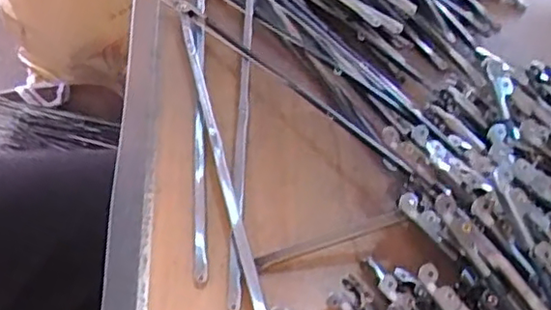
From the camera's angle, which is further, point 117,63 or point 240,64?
point 117,63

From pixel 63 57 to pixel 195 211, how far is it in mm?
836

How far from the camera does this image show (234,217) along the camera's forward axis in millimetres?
247

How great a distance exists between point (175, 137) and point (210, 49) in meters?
0.059

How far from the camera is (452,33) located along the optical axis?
1.064ft

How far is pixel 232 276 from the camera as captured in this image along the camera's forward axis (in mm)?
237

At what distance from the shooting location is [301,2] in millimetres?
337

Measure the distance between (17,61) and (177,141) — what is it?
1022 millimetres

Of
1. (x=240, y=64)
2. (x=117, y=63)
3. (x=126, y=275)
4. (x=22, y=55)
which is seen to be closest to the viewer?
(x=126, y=275)

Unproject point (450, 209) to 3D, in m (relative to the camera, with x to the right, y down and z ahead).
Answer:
(0.056, 0.017, 0.204)

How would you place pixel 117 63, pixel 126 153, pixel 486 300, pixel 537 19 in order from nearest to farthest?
pixel 486 300
pixel 126 153
pixel 537 19
pixel 117 63

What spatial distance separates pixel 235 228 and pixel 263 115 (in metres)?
0.068

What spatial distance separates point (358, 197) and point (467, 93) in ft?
0.236

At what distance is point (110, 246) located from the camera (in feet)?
0.805

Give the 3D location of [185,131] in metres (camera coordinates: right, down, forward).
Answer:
(-0.041, -0.010, 0.280)

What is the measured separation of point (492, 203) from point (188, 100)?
0.145m

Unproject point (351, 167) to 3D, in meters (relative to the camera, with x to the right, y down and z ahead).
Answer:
(0.033, 0.006, 0.278)

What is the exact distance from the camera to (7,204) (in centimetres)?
31.2

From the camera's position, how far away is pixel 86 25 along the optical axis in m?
0.978

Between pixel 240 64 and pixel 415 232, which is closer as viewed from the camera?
pixel 415 232

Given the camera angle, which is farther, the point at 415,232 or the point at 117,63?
the point at 117,63

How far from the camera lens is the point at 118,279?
0.778 feet

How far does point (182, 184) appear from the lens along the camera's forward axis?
0.265 m
